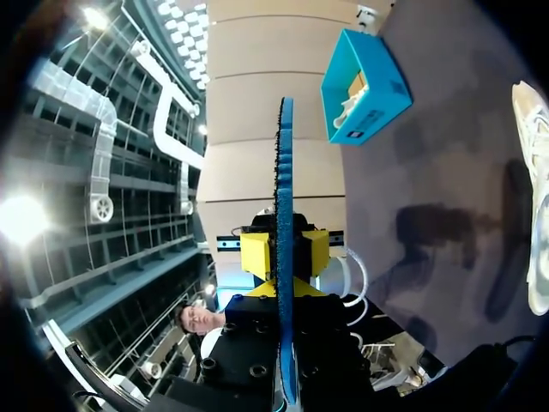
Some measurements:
Q1. In this picture, how far from the camera is the spot at pixel (178, 226)?
A1. 6.19 meters

Q2. Quick one: the spot at pixel (227, 264) or the spot at pixel (158, 267), which is farther out from the camera?
A2. the spot at pixel (158, 267)

Q3. Quick one: depth of the spot at pixel (174, 224)?
A3. 5.88 meters

Q4. What is the distance between the camera and the spot at pixel (430, 245)?
A4. 0.33 meters

